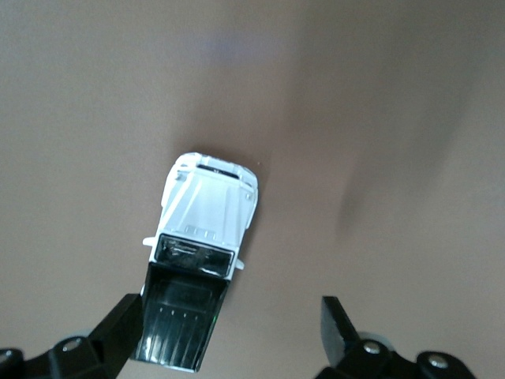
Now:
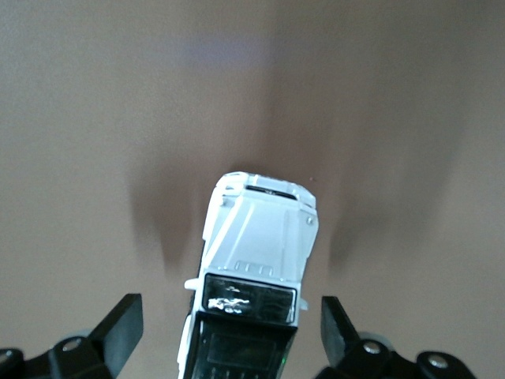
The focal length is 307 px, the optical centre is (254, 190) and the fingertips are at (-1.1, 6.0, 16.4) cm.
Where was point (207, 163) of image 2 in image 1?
[171, 144]
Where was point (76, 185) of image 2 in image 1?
[57, 154]
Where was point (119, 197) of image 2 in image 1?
[95, 166]
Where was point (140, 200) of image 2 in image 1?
[113, 171]
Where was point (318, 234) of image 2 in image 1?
[257, 210]
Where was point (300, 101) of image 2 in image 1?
[251, 98]
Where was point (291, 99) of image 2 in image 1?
[243, 95]
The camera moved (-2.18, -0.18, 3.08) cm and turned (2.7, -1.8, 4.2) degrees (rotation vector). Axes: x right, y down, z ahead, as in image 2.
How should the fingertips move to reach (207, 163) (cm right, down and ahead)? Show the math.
Match in image 1: (171, 144)
Lens distortion: small
Without the rotation = (171, 144) rotated by (-2.7, 1.8, -4.2) degrees = (179, 165)
Shift in x = 179 − 207 = -28 px
Pixels from centre = 179 − 254 = -75 px
Depth = (focal length × move right − pixels from centre × move ahead) / shift = (307 × (-2.18) − (-75) × 3.08) / (-28) = (-669.26 − (-231)) / (-28) = -438.26 / (-28) = 15.7 cm
Right of the camera = (x − centre x) × depth / focal length = (207 − 254) × 15.7 / 307 = -2.4 cm
Down from the camera = (y − centre y) × depth / focal length = (163 − 190) × 15.7 / 307 = -1.4 cm
Offset = (right, down, depth) − fingertips = (-2.4, -1.4, 15.7) − (-1.1, 6.0, 16.4) = (-1.3, -7.4, -0.7) cm
Would closing now pinch that exact spot? no
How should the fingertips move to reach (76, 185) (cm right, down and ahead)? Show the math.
Match in image 1: (57, 154)
Lens distortion: small
Without the rotation = (57, 154) rotated by (-2.7, 1.8, -4.2) degrees = (69, 183)
Shift in x = 69 − 76 = -7 px, too small to triangulate
Depth ≈ 15.7 cm
Right of the camera = (x − centre x) × depth / focal length = (76 − 254) × 15.7 / 307 = -9.1 cm
Down from the camera = (y − centre y) × depth / focal length = (185 − 190) × 15.7 / 307 = -0.3 cm
Offset = (right, down, depth) − fingertips = (-9.1, -0.3, 15.7) − (-1.1, 6.0, 16.4) = (-8.0, -6.3, -0.7) cm
Would closing now pinch that exact spot? no
